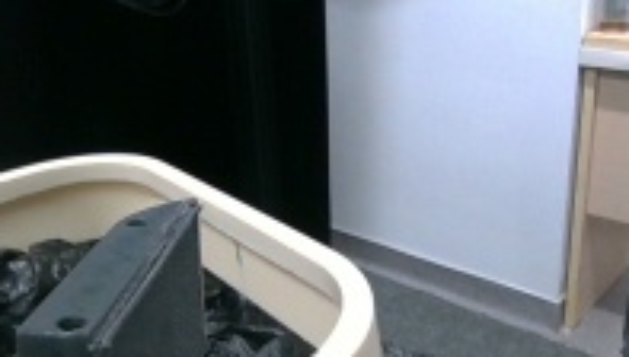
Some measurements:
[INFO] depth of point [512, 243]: 5.6 feet
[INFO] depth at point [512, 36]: 5.0 feet
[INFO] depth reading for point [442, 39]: 5.5 feet
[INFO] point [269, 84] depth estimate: 5.7 feet
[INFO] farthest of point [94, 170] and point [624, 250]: point [624, 250]
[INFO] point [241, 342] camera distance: 0.7 feet
